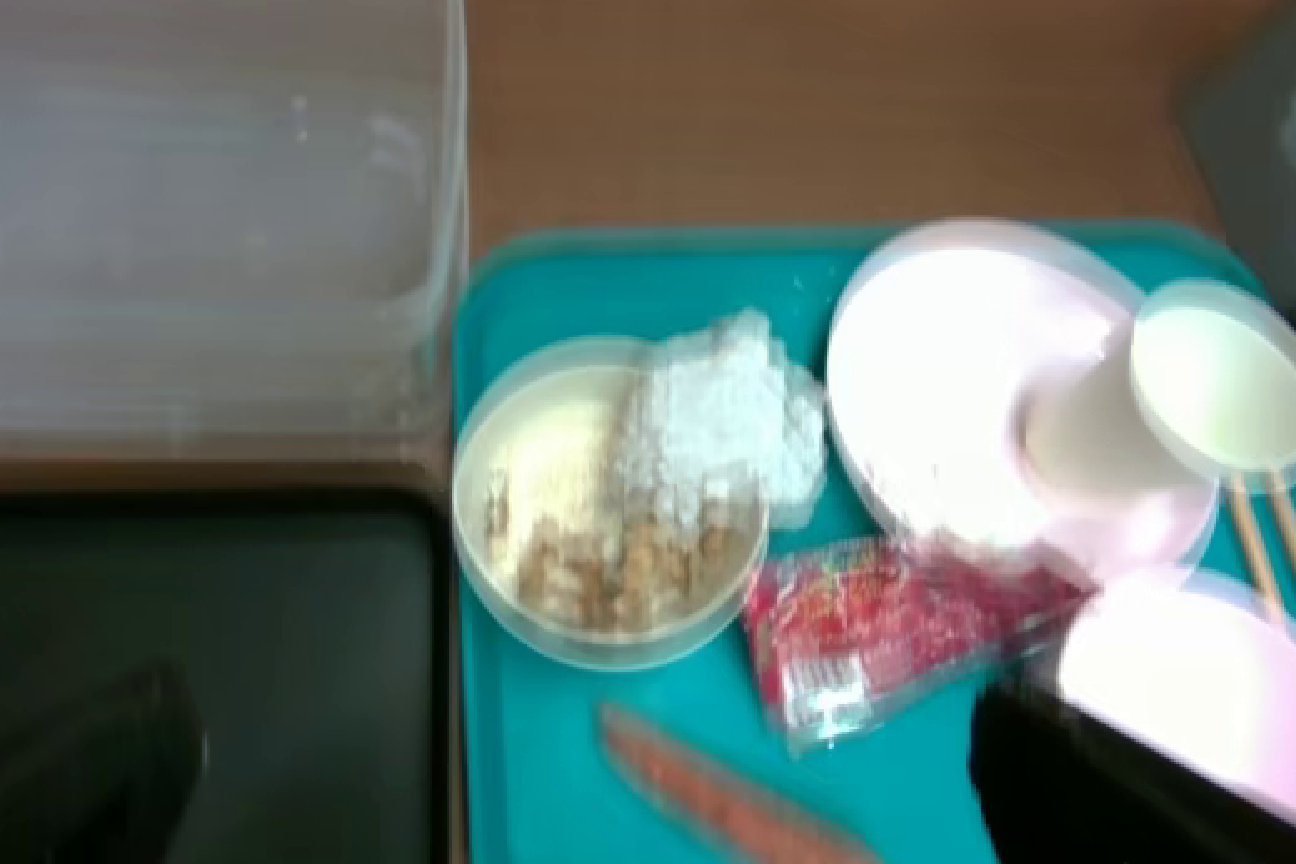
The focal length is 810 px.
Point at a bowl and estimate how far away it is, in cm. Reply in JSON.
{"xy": [555, 400], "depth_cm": 34.5}
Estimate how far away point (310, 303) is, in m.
0.371
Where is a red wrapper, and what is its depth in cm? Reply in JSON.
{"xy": [877, 615], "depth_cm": 31.8}
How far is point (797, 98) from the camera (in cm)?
45.3
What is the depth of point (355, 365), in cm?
34.9
